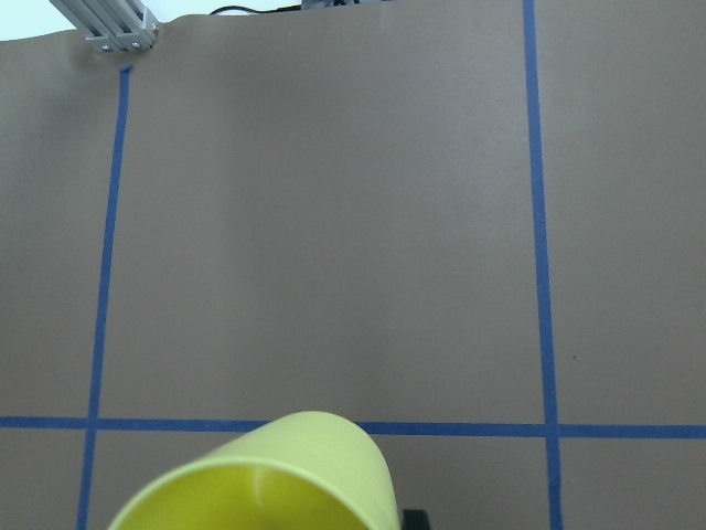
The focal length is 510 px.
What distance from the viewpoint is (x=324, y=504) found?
0.831ft

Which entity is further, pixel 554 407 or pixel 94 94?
pixel 94 94

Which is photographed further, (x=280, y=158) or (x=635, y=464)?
(x=280, y=158)

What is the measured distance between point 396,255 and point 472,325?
0.288ft

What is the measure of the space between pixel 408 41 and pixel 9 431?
0.520m

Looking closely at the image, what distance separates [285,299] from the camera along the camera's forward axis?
454mm

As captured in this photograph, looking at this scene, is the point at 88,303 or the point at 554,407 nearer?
the point at 554,407

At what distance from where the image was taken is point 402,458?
41.2cm

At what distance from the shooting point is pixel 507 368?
41.5cm

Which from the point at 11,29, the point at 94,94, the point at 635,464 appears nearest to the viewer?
the point at 635,464

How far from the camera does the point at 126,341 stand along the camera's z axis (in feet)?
1.529

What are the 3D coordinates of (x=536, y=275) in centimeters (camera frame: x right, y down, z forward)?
(15.4, 1.0, 42.7)

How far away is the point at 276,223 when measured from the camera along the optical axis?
0.470 m

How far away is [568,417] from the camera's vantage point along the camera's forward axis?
1.316 feet

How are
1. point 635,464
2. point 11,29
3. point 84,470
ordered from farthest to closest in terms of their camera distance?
1. point 11,29
2. point 84,470
3. point 635,464

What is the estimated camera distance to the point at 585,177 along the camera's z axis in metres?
0.438

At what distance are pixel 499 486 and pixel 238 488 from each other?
0.251 m

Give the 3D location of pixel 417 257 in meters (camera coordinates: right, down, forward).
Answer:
(0.056, -0.005, 0.445)

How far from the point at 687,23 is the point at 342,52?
0.313m

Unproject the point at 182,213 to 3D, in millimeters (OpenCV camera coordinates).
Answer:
(-163, -47, 485)

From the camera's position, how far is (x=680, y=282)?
1.344ft

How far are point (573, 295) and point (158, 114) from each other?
426 millimetres

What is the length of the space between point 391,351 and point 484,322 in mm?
82
